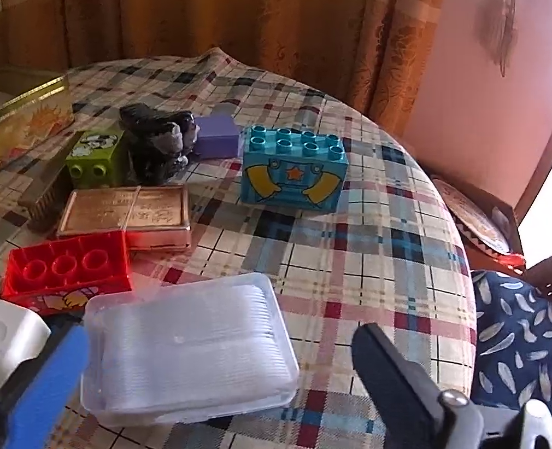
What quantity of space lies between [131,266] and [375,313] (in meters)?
0.125

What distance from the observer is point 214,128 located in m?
0.243

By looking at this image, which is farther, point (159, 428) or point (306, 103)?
point (306, 103)

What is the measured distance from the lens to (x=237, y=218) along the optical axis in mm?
199

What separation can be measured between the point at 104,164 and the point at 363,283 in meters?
0.163

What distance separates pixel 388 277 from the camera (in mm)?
170

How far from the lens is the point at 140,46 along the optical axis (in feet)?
1.988

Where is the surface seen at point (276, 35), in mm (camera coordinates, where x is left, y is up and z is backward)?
(-14, 356, -565)

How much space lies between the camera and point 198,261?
0.170 meters

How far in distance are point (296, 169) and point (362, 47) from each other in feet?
1.504

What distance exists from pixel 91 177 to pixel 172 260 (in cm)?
7.8

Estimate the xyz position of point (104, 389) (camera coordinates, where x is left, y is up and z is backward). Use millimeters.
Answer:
(59, -60, -98)

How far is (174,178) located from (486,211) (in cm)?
78.1

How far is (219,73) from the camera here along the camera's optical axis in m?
0.365

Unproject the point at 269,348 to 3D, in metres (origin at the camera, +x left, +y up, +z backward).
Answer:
(0.001, -0.044, -0.114)

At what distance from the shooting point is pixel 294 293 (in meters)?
0.159

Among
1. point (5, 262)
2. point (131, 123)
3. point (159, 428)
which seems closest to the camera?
point (159, 428)

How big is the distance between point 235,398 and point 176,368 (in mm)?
24

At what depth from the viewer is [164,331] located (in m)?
0.118

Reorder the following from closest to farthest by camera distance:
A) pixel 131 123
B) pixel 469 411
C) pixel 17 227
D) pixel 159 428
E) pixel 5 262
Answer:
pixel 469 411, pixel 159 428, pixel 5 262, pixel 17 227, pixel 131 123

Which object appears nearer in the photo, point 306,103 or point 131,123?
point 131,123

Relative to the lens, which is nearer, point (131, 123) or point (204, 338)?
point (204, 338)

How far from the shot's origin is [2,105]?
0.184 meters
